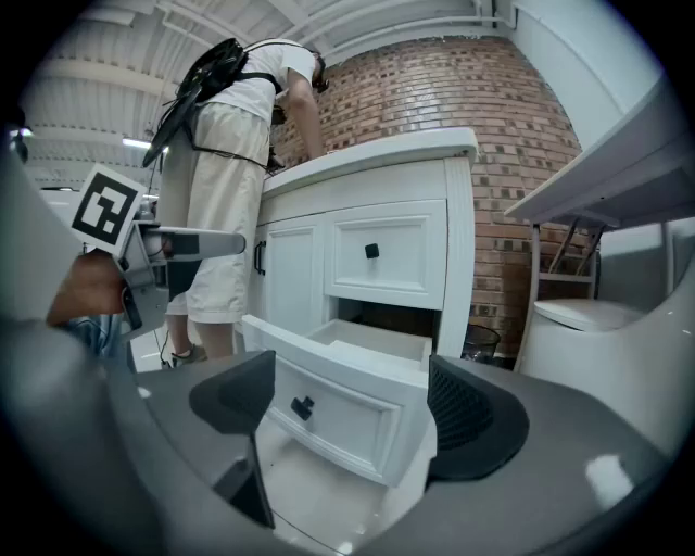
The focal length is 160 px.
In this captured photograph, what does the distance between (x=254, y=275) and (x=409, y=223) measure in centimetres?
57.5

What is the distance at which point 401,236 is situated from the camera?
1.091ft

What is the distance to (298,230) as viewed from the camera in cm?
47.1

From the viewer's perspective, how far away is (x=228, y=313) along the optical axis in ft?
1.302

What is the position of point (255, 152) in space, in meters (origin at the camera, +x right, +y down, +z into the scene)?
(-0.300, -0.399, 0.413)

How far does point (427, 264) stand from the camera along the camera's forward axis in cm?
31.0

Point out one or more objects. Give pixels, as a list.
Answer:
- dark bin (478,341)

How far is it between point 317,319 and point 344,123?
130.9 cm

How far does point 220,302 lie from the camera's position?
384mm

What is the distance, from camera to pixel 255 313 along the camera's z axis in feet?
1.987

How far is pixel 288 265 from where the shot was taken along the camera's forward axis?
0.501 m

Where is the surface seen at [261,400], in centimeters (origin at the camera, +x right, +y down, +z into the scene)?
(-4.4, 6.2, 6.5)

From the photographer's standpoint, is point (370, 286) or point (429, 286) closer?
point (429, 286)

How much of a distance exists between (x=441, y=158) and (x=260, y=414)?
1.461 feet

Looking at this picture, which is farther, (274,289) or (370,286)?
(274,289)

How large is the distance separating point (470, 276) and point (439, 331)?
0.426ft

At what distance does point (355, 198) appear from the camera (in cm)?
37.6

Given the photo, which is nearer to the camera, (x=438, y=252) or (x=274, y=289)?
(x=438, y=252)
